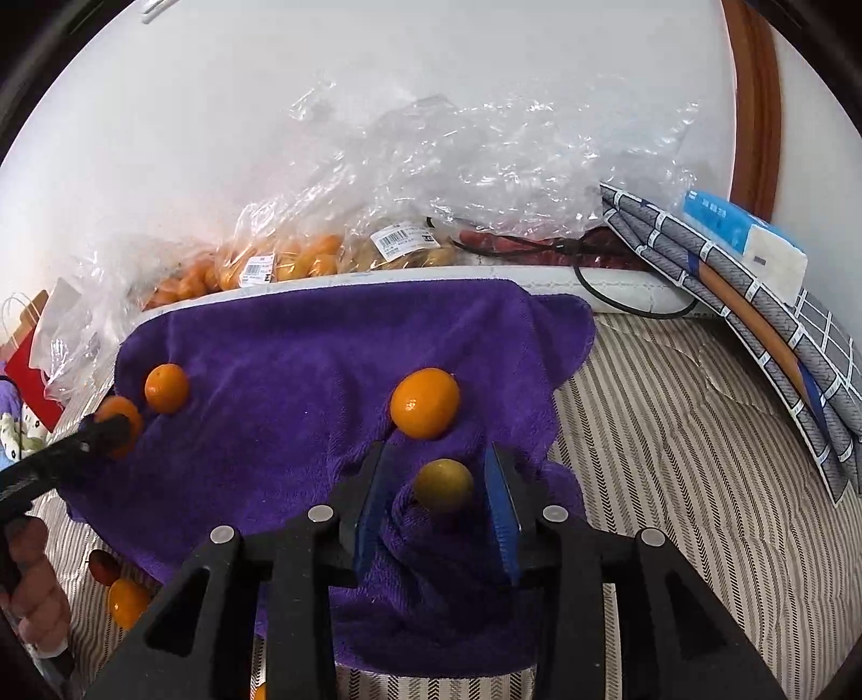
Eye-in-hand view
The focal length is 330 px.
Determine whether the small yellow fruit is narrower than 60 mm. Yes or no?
yes

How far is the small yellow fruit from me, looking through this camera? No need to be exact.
Its depth is about 123 mm.

